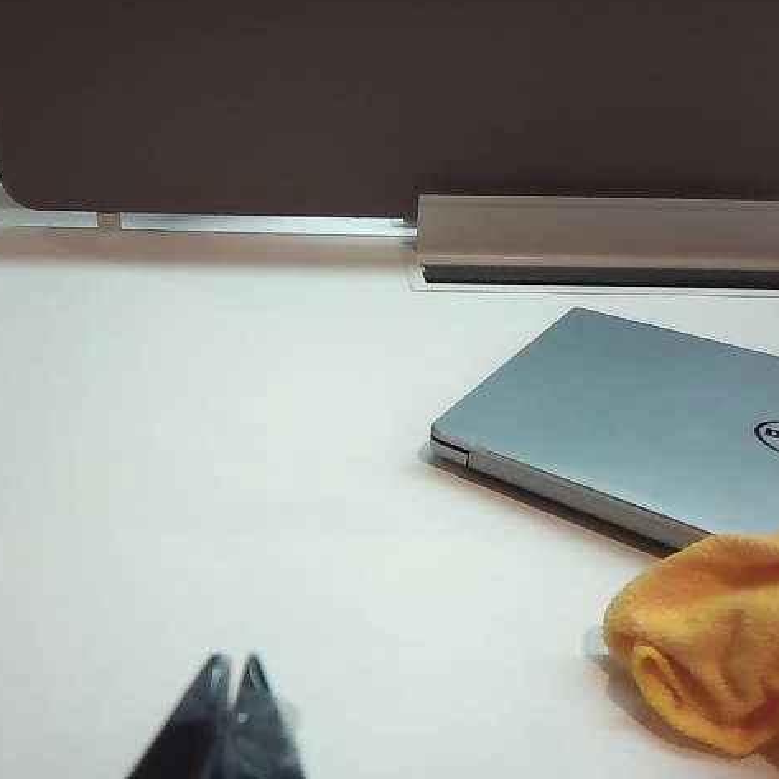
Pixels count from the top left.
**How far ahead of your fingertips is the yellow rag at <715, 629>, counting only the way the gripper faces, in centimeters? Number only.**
12.5

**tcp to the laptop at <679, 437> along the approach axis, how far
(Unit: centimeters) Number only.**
27.6

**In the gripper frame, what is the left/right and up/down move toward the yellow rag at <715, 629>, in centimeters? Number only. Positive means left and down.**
[-15.1, 12.3]

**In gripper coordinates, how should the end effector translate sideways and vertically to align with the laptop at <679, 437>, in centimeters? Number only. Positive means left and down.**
[-20.6, 14.0]

